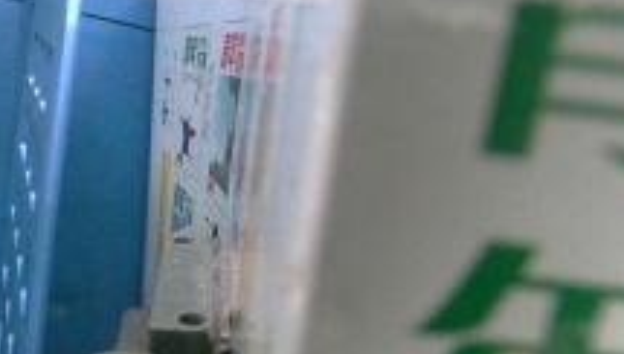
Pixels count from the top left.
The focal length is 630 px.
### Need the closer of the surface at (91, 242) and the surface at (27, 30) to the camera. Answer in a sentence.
Checking the surface at (91, 242) against the surface at (27, 30), the one with less depth is the surface at (27, 30).

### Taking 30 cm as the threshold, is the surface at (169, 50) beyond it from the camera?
No.

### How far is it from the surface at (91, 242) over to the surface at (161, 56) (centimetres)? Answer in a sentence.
As the crow flies, the surface at (91, 242) to the surface at (161, 56) is 6.6 cm.

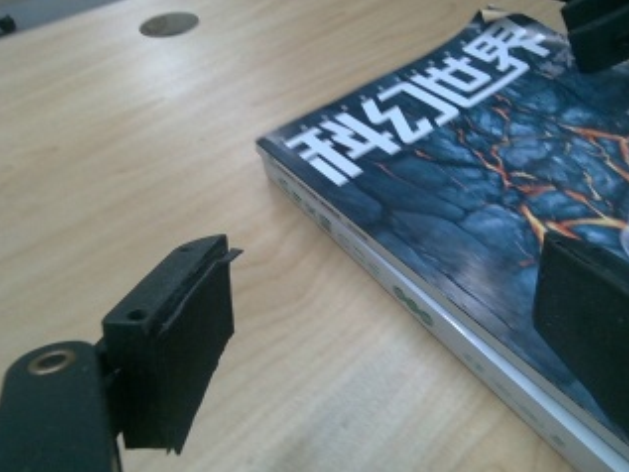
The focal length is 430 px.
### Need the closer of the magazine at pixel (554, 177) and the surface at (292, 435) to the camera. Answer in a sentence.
Checking the magazine at pixel (554, 177) against the surface at (292, 435), the one with less depth is the surface at (292, 435).

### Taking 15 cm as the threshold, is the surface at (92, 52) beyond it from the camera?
Yes.

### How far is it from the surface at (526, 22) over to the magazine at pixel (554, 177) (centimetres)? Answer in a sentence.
As the crow flies, the surface at (526, 22) to the magazine at pixel (554, 177) is 13.1 cm.

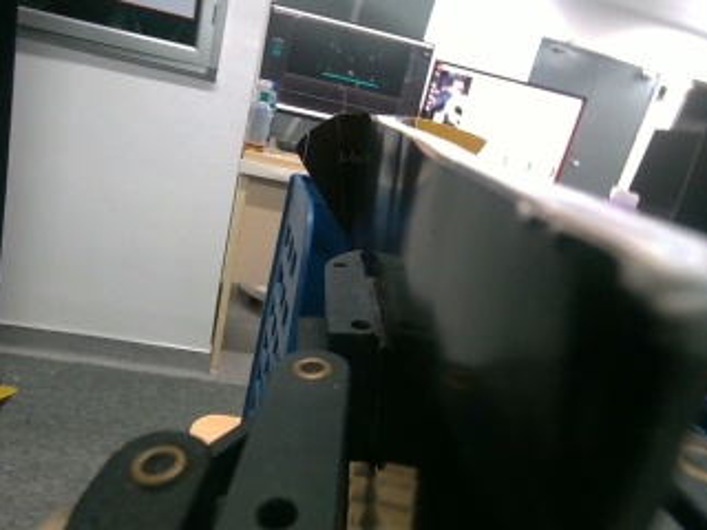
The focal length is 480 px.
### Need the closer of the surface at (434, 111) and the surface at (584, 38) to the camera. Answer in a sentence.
Checking the surface at (434, 111) against the surface at (584, 38), the one with less depth is the surface at (434, 111).

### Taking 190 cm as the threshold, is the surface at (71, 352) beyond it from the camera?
No.

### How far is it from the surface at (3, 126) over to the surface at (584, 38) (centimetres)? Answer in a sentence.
As the crow flies, the surface at (3, 126) to the surface at (584, 38) is 494.3 cm.

